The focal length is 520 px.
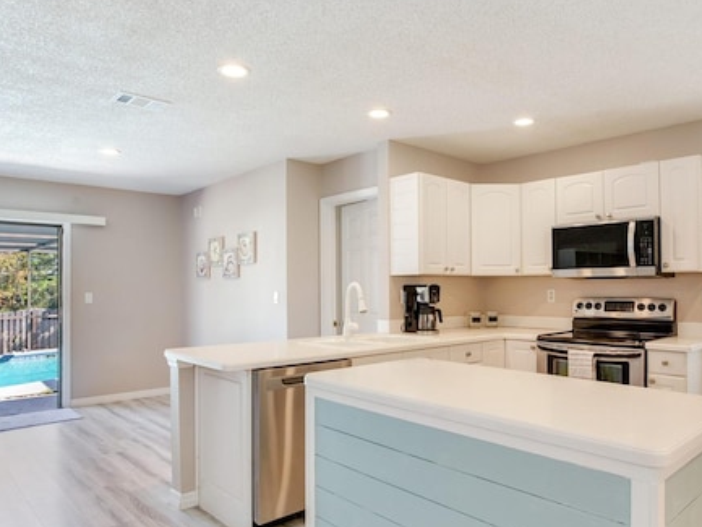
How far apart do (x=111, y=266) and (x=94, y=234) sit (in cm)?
40

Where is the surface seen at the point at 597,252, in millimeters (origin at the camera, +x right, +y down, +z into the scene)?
(1877, -84, 3860)

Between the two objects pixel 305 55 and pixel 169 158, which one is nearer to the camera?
pixel 305 55

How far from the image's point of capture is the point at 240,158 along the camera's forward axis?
16.0 ft

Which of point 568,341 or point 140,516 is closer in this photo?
point 140,516

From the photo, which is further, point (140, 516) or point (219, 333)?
point (219, 333)

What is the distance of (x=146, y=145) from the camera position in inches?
174

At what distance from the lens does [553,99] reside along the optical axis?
3.33m

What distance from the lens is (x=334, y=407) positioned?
1892 millimetres

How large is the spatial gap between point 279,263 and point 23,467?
2.52 m

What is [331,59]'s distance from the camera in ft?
9.11

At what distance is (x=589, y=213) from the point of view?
4026 millimetres

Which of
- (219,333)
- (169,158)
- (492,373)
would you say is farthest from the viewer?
(219,333)

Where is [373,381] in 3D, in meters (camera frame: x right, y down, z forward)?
(0.08, 0.43, 1.86)

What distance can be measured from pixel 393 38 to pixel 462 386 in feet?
5.61

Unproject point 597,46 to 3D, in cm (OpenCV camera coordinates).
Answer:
(124, -109, 259)

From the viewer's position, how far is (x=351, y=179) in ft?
15.8

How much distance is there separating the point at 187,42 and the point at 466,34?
1.35 m

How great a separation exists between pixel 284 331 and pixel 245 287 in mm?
873

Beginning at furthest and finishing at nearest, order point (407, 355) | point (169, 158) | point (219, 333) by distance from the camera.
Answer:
point (219, 333)
point (169, 158)
point (407, 355)

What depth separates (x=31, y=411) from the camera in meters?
5.56

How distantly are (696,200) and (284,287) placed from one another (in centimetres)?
335

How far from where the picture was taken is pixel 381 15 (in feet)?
7.64
